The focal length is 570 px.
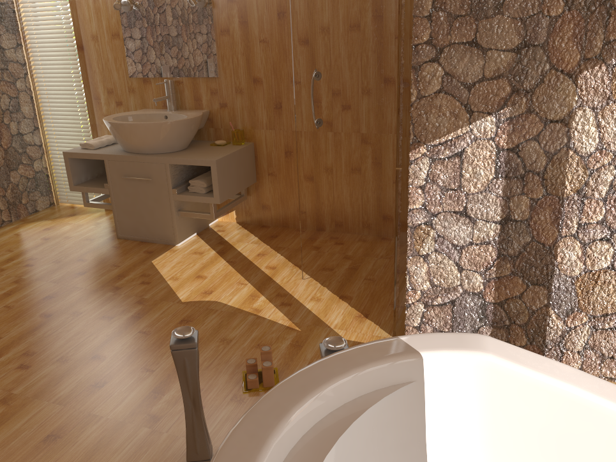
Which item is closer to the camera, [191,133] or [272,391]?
[272,391]

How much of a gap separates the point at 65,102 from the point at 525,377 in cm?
395

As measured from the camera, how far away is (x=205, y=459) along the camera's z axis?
1757 millimetres

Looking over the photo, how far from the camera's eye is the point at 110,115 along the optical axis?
3.67 m

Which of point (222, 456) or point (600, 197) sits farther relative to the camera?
point (600, 197)

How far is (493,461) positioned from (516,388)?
179 millimetres

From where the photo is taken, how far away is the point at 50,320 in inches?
107

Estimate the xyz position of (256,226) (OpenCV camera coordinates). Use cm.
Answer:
(-35, -3, 386)

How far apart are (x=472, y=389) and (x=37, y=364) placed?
6.35ft

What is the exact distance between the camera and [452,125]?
1.98 meters

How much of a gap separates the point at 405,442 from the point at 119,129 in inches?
111

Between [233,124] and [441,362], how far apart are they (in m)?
2.86

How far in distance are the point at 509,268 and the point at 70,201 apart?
355cm

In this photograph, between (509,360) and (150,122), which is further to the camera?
(150,122)

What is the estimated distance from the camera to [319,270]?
9.90 ft

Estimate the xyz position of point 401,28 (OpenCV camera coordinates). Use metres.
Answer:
(0.32, -0.69, 1.93)

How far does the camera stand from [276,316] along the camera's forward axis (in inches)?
105

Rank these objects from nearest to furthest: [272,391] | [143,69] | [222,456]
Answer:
1. [222,456]
2. [272,391]
3. [143,69]

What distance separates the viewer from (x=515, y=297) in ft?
6.92

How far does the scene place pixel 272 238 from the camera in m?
3.63

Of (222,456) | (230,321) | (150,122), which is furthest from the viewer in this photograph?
(150,122)

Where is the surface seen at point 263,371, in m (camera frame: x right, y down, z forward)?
(-0.17, 0.53, 2.13)

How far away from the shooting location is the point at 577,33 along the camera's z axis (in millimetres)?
1749
